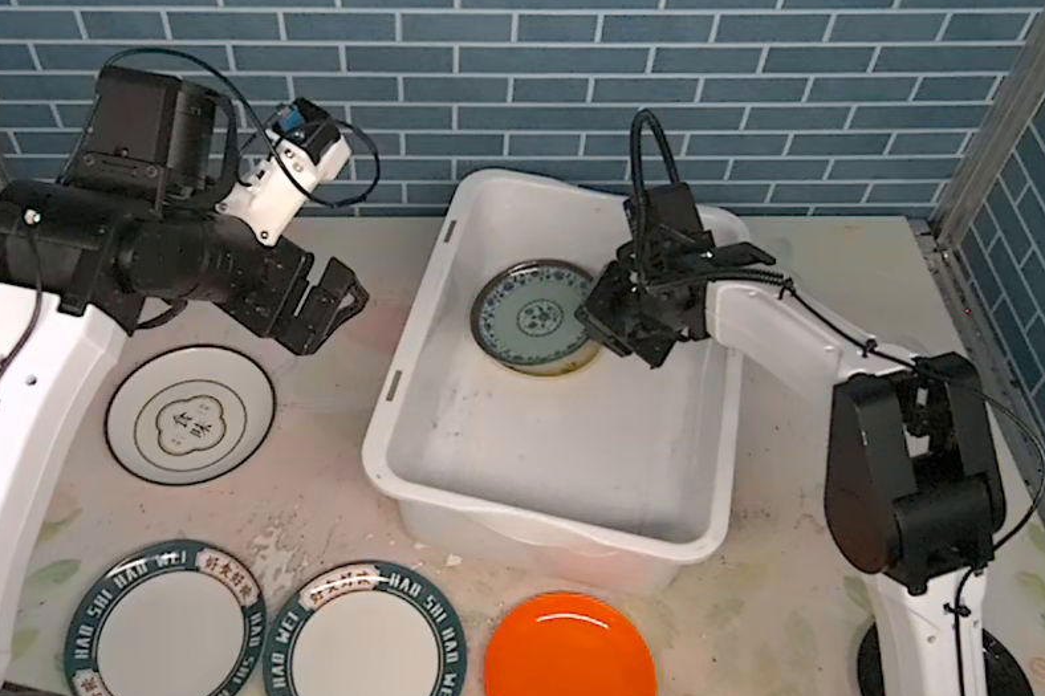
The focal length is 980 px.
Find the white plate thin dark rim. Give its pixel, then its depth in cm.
(194, 412), 104.8 cm
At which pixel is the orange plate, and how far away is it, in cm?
(569, 675), 87.0 cm
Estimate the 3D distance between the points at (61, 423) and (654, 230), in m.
0.55
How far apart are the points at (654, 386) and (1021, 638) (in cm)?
40.9
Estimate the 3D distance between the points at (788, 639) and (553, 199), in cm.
50.8
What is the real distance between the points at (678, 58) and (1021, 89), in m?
0.39
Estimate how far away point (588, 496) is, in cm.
99.1
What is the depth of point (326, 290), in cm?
63.8
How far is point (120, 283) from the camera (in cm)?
48.5
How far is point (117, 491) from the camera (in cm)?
99.8
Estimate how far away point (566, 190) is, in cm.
109.1
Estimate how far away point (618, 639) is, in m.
0.89
